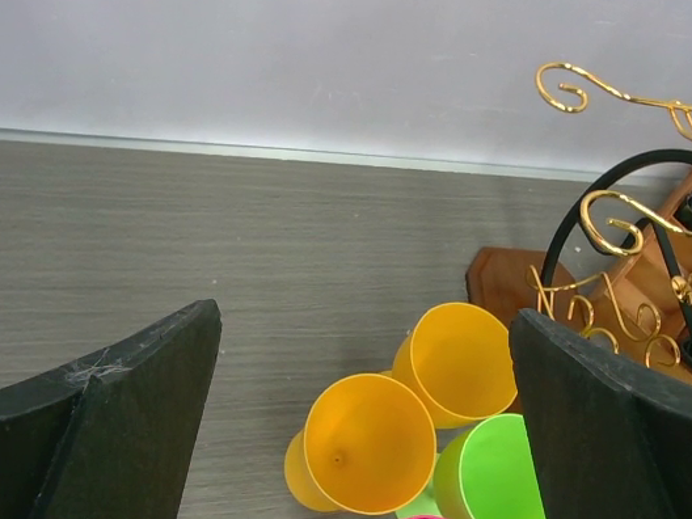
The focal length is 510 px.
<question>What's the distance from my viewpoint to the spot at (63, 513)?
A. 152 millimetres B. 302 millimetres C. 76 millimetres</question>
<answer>C</answer>
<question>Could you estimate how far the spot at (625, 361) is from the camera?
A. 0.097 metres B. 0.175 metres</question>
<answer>A</answer>
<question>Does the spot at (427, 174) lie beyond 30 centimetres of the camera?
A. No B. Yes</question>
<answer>B</answer>
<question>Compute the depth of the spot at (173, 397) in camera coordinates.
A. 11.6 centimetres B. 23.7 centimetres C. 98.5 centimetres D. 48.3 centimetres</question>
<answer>A</answer>
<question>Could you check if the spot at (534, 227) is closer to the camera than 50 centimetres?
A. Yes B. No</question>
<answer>B</answer>
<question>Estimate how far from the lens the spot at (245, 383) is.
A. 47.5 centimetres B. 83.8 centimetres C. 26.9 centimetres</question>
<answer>A</answer>
